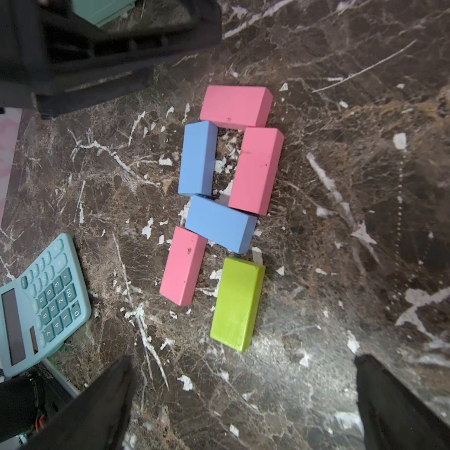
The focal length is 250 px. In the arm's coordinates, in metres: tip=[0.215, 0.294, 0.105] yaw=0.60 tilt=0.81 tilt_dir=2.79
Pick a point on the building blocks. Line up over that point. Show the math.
Building blocks: at (228, 211)
Where the gripper would land: (316, 325)
Error right in the image ≈ -0.060 m
Error up in the image ≈ 0.077 m
Image right, in the arm's axes = (cos(yaw), sin(yaw)) = (cos(0.60), sin(0.60)) = (0.825, 0.565)
Image up, in the arm's axes = (-sin(yaw), cos(yaw)) = (-0.565, 0.825)
Move = error right * image right + error up * image up = -0.060 * (0.825, 0.565) + 0.077 * (-0.565, 0.825) = (-0.093, 0.030) m
Goal = tip + move = (0.215, 0.294) + (-0.093, 0.030) = (0.122, 0.324) m
Distance to move = sqrt((-0.093)^2 + 0.030^2) = 0.098 m
Lined up to begin with (within 0.02 m)? 0.098 >= 0.02, so no
